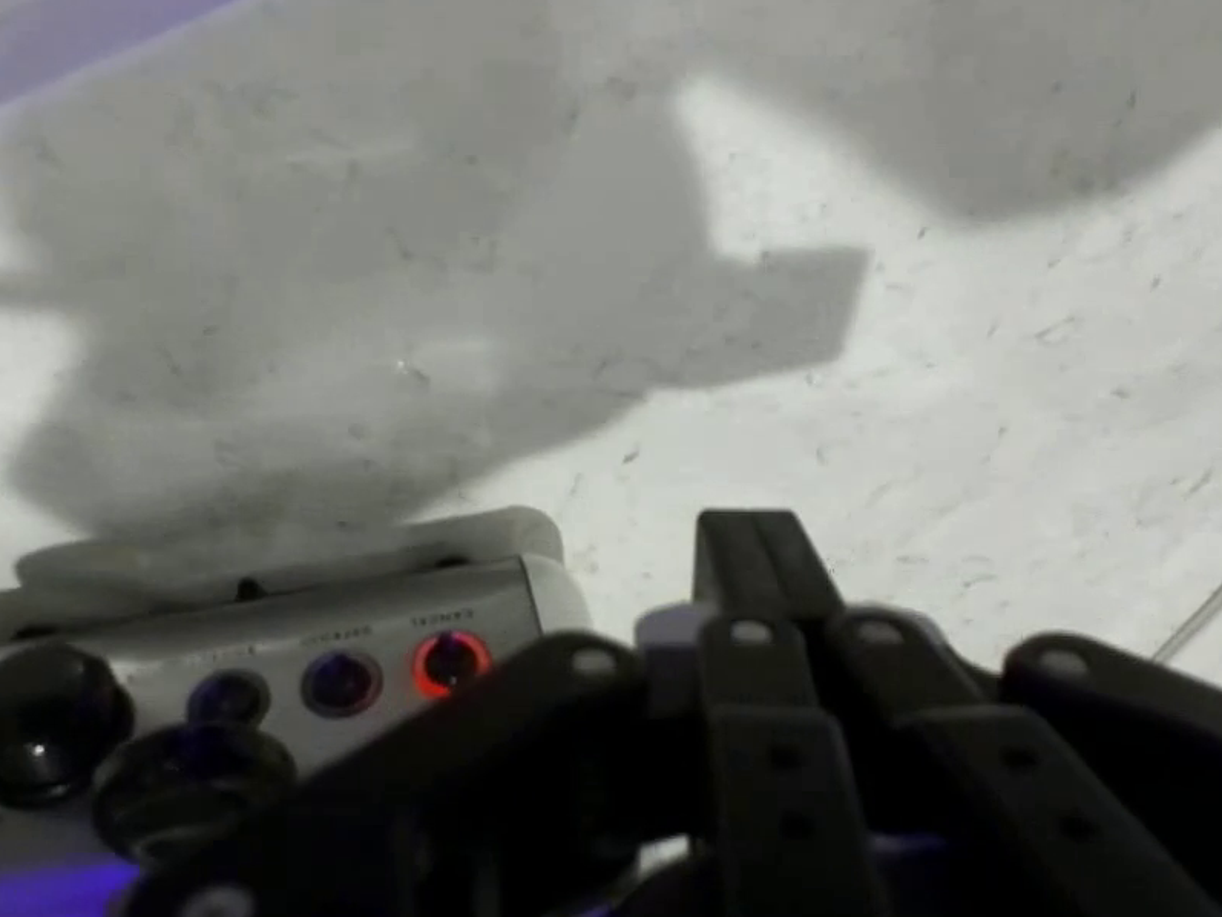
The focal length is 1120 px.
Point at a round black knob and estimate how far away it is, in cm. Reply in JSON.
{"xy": [45, 715], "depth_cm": 20.3}
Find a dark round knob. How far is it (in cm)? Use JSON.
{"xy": [201, 772], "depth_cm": 18.4}
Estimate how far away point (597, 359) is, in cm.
24.7
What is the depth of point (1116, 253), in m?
0.259
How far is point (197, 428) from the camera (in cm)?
23.5
